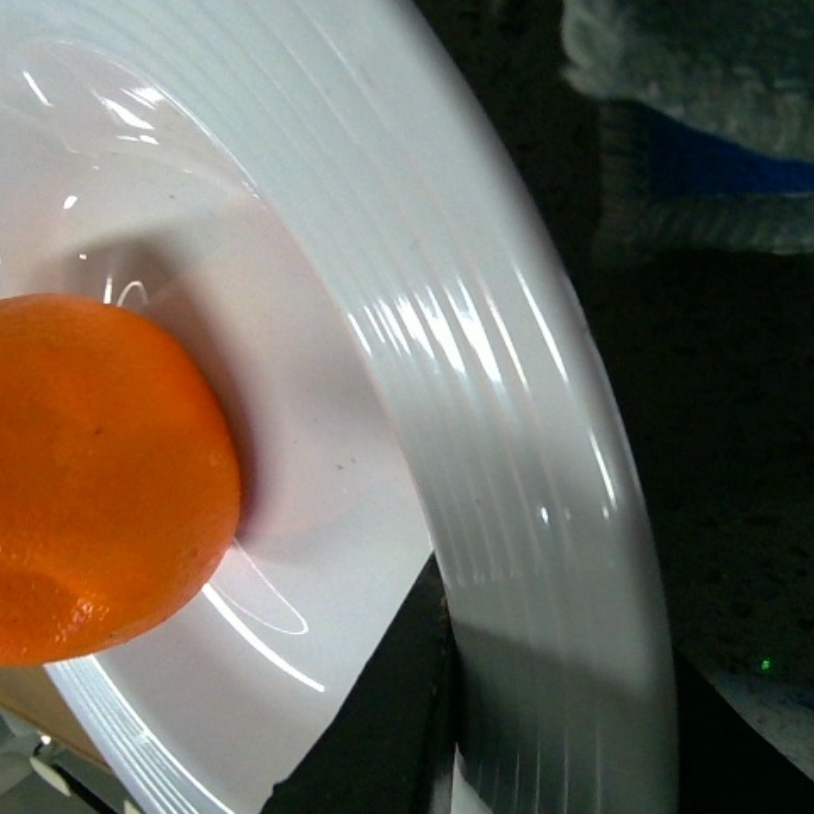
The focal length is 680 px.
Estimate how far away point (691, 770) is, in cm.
6.3
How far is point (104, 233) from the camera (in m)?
0.14
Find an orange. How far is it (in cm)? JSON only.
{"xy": [70, 479], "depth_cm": 11.4}
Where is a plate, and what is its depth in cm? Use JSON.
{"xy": [280, 178], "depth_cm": 6.7}
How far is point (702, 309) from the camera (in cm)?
8.6
